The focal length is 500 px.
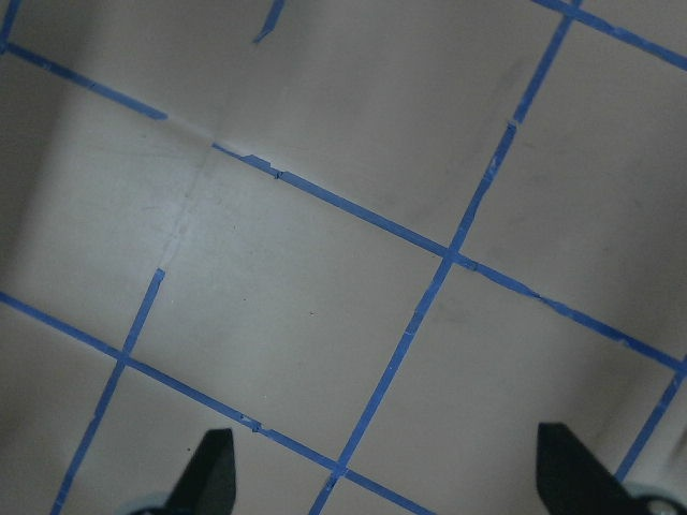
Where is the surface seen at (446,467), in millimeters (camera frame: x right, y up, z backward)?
(98, -205, -488)

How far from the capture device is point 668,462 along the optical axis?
1.534 feet

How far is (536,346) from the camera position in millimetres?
469

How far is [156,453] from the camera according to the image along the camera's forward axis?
1.691 ft

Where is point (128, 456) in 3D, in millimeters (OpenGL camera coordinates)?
(-226, -207, -519)

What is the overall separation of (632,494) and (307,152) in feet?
1.48

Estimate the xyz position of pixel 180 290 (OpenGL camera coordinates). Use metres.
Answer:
(-0.164, -0.033, -0.497)

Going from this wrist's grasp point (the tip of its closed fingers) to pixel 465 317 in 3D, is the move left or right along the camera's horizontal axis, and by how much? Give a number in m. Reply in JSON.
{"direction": "right", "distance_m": 0.101}

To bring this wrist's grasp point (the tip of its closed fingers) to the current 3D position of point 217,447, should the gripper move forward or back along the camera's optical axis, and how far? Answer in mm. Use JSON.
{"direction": "back", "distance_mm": 28}

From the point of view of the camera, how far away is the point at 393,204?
470 millimetres

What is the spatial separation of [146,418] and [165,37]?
380 millimetres

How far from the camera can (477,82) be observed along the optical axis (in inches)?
17.81

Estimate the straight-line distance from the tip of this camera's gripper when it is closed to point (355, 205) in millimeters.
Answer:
330

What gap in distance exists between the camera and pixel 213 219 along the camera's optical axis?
0.49 metres

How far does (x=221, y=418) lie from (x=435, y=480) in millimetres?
221

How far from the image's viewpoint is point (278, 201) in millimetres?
479

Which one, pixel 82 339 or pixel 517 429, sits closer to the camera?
pixel 517 429

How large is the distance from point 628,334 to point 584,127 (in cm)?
19.4

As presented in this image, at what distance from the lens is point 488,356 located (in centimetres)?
47.4

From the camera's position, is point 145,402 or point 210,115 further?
point 145,402

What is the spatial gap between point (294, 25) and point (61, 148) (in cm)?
26.0

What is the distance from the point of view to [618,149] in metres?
0.45

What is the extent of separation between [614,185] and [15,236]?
0.58 m

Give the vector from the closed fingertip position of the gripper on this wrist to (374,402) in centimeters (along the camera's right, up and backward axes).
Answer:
(1.6, -8.5, -32.9)

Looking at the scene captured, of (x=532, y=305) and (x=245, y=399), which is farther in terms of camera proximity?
(x=245, y=399)
